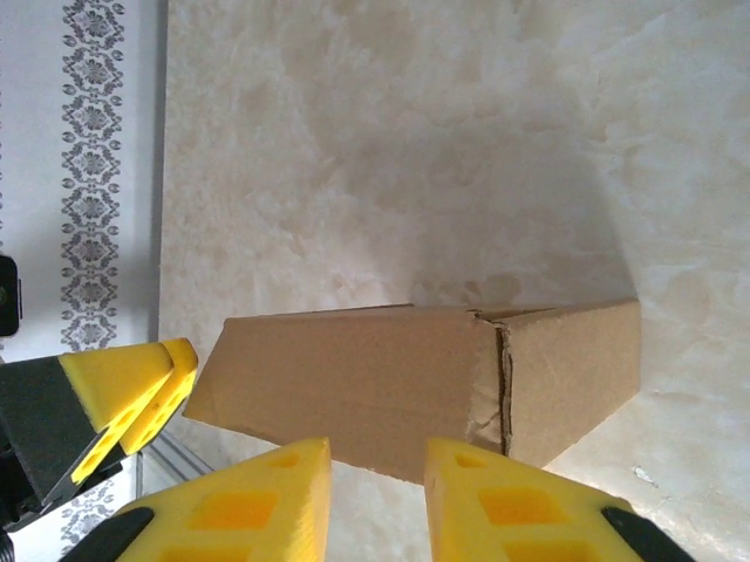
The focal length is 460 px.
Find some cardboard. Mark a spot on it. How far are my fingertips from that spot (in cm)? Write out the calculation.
Where the fingertips would meet: pixel (378, 460), depth ≈ 9.3 cm
Cardboard: pixel (517, 383), depth ≈ 13.6 cm
Forward = object depth − fingertip depth = 13.6 − 9.3 = 4.3 cm
Right of the fingertips ≈ 4.1 cm
Down from the fingertips ≈ -0.7 cm
Total distance = √(forward² + right² + down²) = √(4.3² + 4.1² + (-0.7)²) = 6.0 cm
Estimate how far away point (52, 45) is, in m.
0.571
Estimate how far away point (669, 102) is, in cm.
22.8
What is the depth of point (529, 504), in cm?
7.1
